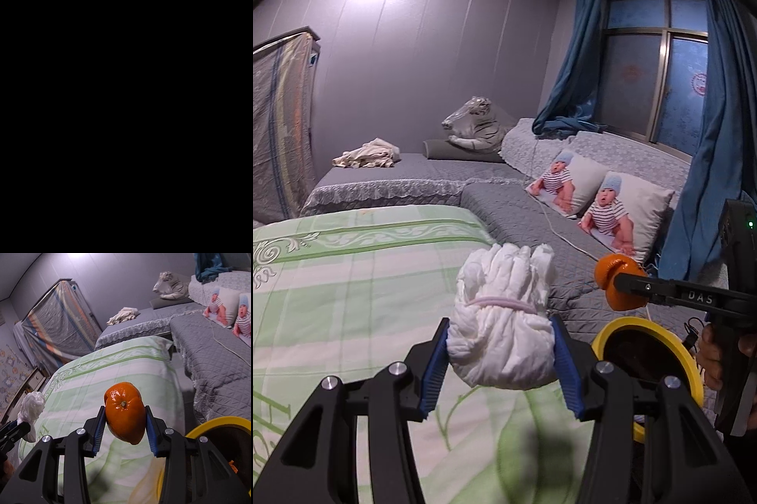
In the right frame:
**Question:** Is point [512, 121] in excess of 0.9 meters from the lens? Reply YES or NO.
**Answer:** YES

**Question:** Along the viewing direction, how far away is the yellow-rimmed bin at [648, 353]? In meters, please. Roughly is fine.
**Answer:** Looks like 0.42 meters.

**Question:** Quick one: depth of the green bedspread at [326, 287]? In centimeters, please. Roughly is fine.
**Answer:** Around 32 centimeters.

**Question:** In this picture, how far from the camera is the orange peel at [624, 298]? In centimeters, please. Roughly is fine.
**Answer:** About 21 centimeters from the camera.

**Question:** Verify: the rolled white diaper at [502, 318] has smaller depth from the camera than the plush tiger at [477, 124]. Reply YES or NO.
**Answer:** YES

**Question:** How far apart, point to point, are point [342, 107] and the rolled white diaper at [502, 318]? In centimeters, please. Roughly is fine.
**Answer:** My estimate is 234 centimeters.

